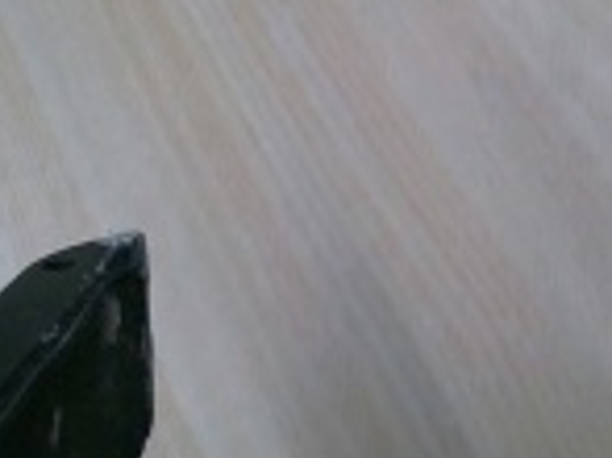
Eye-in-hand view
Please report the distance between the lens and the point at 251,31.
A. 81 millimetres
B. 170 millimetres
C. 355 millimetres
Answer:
B
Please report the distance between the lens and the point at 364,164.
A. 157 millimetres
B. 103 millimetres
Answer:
A
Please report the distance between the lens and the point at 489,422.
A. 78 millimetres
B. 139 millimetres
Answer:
B
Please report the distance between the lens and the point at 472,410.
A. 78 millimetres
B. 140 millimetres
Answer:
B
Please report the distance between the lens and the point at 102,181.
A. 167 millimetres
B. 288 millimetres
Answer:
A
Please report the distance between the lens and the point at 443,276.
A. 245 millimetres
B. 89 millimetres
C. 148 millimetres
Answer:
C
